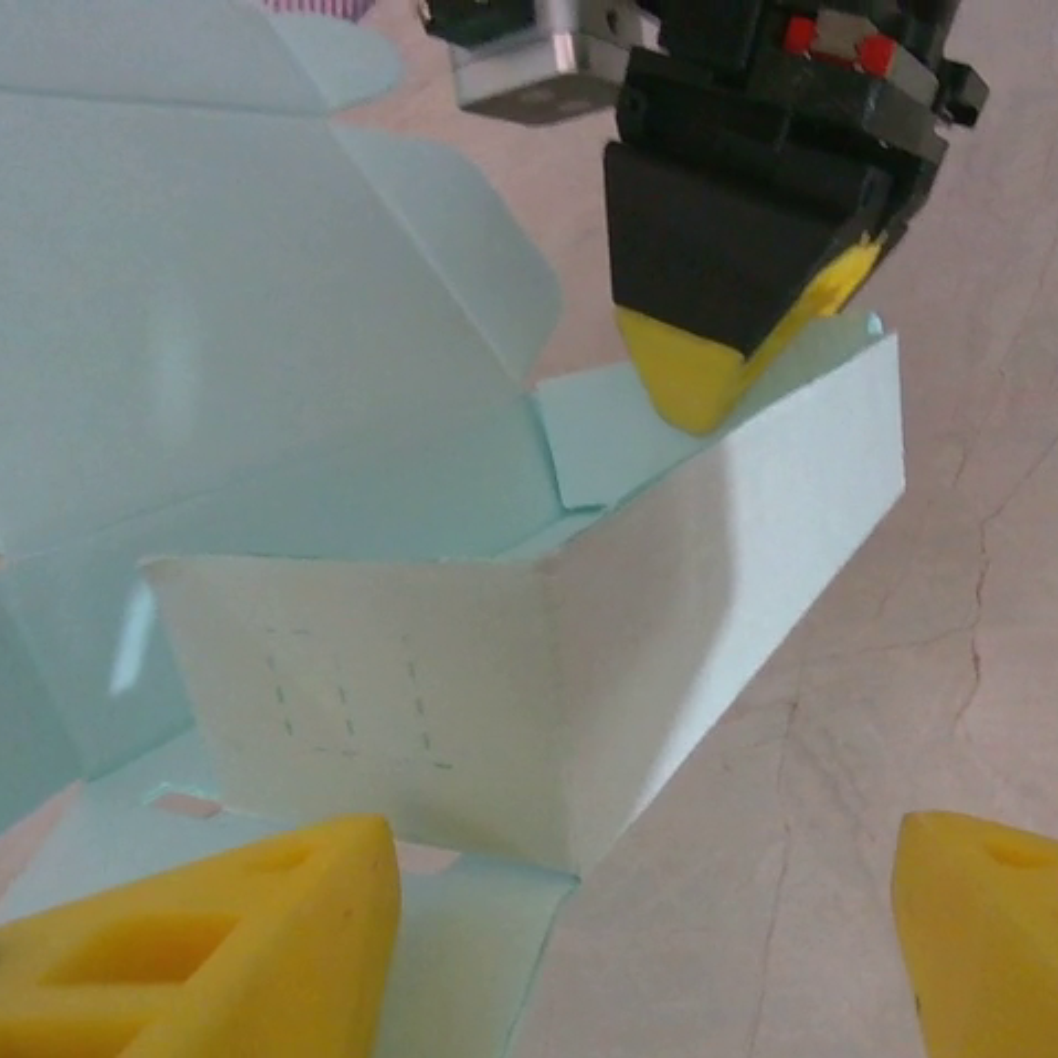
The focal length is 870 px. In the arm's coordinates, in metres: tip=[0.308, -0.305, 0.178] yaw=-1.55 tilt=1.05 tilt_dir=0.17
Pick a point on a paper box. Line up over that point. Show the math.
Paper box: pixel (495, 665)
Going straight down, the gripper lands at: (802, 993)
Error right in the picture ≈ -0.015 m
Error up in the picture ≈ 0.019 m
Picture right, in the arm's axes = (cos(yaw), sin(yaw)) = (cos(-1.55), sin(-1.55)) = (0.021, -1.000)
Picture up, in the arm's axes = (-sin(yaw), cos(yaw)) = (1.000, 0.021)
Move = error right × picture right + error up × picture up = -0.015 × (0.021, -1.000) + 0.019 × (1.000, 0.021) = (0.019, 0.015) m
Target = tip + move = (0.308, -0.305) + (0.019, 0.015) = (0.327, -0.290) m
Distance to move = √(0.019² + 0.015²) = 0.024 m
Lined up to begin with (within 0.02 m)? 0.024 ≥ 0.02, so no
